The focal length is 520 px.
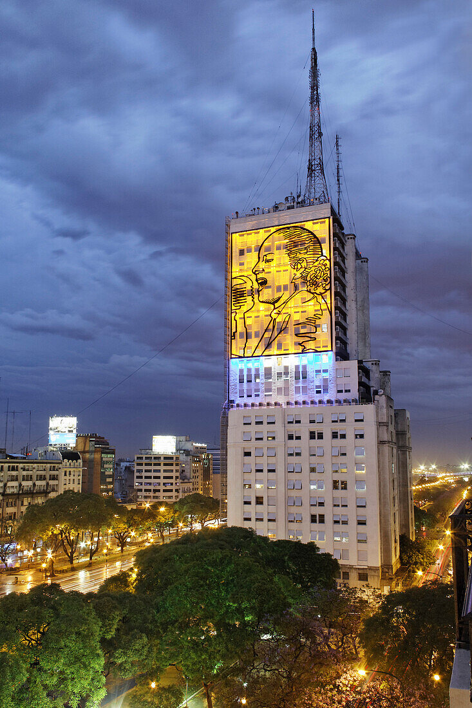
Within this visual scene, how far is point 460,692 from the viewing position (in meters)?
14.8

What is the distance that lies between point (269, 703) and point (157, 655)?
32.9 feet

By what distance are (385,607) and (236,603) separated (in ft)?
38.8

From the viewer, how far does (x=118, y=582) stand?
52.6 meters

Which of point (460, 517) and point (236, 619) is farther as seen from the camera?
point (236, 619)

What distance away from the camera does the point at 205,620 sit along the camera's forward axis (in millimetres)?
36906

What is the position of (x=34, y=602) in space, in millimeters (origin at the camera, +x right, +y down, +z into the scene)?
(-13413, 16520, 34312)

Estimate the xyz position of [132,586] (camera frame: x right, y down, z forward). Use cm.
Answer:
(-1121, 2510, 5575)

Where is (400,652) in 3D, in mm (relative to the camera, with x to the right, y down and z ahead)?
(11216, 20432, 35219)

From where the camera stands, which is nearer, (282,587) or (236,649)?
(236,649)

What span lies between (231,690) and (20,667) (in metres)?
13.7

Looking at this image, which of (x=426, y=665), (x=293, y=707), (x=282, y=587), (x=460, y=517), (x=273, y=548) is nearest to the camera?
(x=460, y=517)

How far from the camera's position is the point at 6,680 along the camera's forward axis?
2797 cm

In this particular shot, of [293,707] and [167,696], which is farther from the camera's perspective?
[167,696]

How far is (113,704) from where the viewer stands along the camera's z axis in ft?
130

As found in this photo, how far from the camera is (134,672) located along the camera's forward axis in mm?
36094

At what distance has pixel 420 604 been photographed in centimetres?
3791

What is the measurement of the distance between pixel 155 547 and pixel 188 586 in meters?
22.9

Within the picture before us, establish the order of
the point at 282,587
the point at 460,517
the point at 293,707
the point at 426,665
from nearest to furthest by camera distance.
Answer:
the point at 460,517 < the point at 293,707 < the point at 426,665 < the point at 282,587

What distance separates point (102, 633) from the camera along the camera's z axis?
3450cm

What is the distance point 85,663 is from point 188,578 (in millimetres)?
9540

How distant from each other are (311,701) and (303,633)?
6427mm

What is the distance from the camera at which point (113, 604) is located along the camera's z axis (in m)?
36.8
